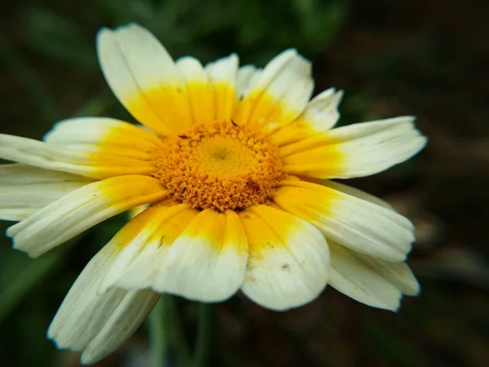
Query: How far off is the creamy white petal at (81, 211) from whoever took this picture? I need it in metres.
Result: Estimated at 0.101m.
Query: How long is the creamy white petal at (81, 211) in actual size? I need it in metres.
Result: close to 0.020m
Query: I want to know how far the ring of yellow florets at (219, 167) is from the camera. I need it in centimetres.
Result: That's 11.0cm.
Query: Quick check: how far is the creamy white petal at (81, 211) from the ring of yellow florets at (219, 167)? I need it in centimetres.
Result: Somewhere around 2.0cm.
